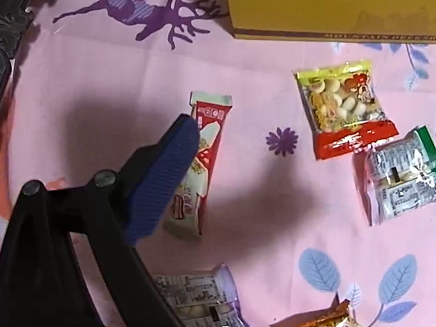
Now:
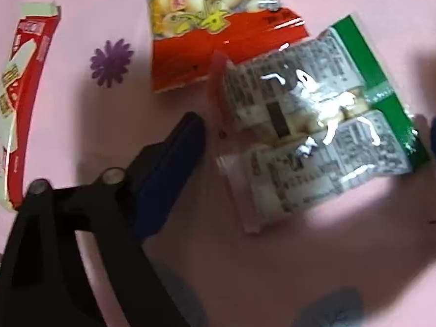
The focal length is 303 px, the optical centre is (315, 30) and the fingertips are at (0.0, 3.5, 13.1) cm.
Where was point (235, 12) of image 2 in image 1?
[365, 121]
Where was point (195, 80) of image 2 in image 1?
[343, 155]
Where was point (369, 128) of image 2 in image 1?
[431, 179]
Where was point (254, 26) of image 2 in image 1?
[374, 128]
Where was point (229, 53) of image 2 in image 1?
[362, 142]
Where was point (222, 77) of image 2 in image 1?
[371, 155]
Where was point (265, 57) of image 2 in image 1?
[390, 147]
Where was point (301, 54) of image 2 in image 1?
[406, 146]
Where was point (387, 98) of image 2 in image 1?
out of view
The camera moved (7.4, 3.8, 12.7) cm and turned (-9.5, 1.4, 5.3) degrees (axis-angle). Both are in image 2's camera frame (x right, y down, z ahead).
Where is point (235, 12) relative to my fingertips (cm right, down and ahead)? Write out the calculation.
Same point in image 1: (365, 121)
Lens distortion: small
With the camera's turn undone = (365, 121) rotated by (9.5, -1.4, -5.3) degrees = (361, 64)
Parallax in x = 361 - 235 = 126 px
Pixels from centre = 361 - 315 = 46 px
Depth = (focal length * move right - pixels from centre * move ahead) / parallax = (303 * 7.4 - 46 * 12.7) / 126 = (2242.2 - 584.2) / 126 = 1658 / 126 = 13.2 cm
Right of the camera = (x - centre x) * depth / focal length = (235 - 315) * 13.2 / 303 = -3.5 cm
Down from the camera = (y - centre y) * depth / focal length = (12 - 30) * 13.2 / 303 = -0.8 cm
Offset = (right, down, depth) - fingertips = (-3.5, -0.8, 13.2) - (0.0, 3.5, 13.1) = (-3.5, -4.3, 0.1) cm
Between the fingers? no
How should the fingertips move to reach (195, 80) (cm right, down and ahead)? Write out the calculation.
Same point in image 1: (343, 155)
Lens distortion: too large to triangulate
Depth: about 11.6 cm
Right of the camera: about -4.9 cm
Down from the camera: about 2.1 cm
Offset = (right, down, depth) - fingertips = (-4.9, 2.1, 11.6) - (0.0, 3.5, 13.1) = (-4.9, -1.4, -1.5) cm
Between the fingers? maybe
